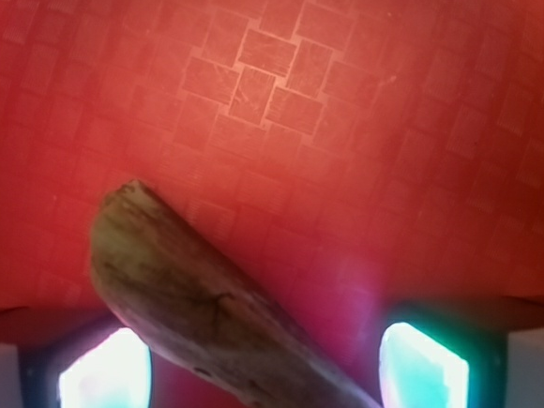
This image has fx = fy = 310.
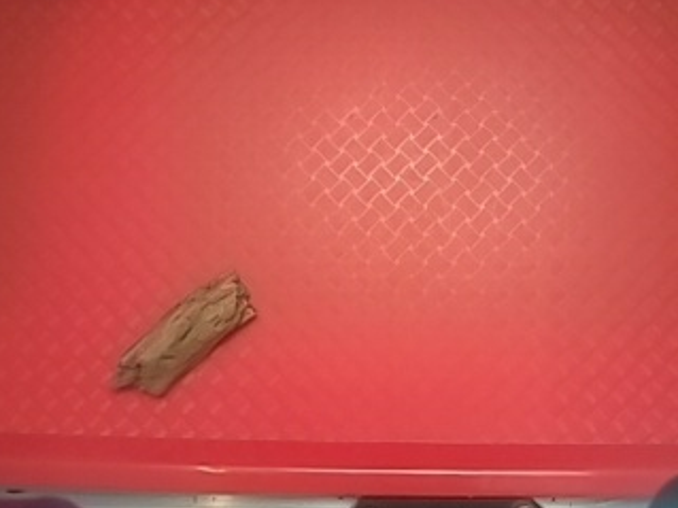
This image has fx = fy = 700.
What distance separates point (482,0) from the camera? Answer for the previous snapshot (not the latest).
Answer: Maybe 6.5 cm.
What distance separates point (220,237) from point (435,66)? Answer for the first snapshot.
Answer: About 5.9 cm.
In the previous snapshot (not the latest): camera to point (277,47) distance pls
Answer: 6.4 cm or so.
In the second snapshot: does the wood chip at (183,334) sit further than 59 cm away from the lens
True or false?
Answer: false
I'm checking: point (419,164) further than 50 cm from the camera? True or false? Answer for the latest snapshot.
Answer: false
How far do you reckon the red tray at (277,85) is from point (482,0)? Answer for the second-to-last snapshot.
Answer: 5.0 cm or so.
